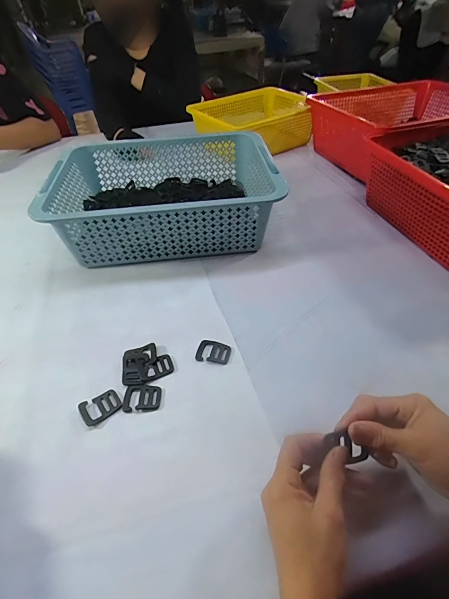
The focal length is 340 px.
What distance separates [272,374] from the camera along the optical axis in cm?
41.5

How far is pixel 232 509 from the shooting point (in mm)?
302

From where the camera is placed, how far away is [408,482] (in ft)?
1.047

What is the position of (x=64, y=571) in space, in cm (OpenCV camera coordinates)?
(-13.4, 22.8, 28.2)

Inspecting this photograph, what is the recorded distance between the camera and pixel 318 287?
514mm

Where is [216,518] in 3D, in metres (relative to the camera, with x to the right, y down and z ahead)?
(-0.007, 0.194, 0.299)

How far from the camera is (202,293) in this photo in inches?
20.81

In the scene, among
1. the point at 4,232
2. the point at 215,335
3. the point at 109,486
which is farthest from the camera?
the point at 4,232

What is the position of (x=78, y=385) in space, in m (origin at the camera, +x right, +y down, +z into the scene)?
(-0.180, 0.106, 0.415)

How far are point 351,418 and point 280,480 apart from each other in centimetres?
8.2

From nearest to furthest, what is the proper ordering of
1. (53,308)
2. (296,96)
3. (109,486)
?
1. (109,486)
2. (53,308)
3. (296,96)

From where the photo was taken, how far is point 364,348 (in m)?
0.444

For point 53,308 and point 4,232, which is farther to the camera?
point 4,232

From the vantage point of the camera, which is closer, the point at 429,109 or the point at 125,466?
the point at 125,466

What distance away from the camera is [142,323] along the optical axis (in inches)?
19.29

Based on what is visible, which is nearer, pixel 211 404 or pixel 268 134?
pixel 211 404

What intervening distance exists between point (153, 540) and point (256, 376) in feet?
0.641

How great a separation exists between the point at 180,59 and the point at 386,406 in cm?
122.9

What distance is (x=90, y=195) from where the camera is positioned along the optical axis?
2.264 ft

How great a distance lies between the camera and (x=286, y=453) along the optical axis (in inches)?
11.22

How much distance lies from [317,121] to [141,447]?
820 millimetres

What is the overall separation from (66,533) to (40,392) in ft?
0.544

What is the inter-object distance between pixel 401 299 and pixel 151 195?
490 mm
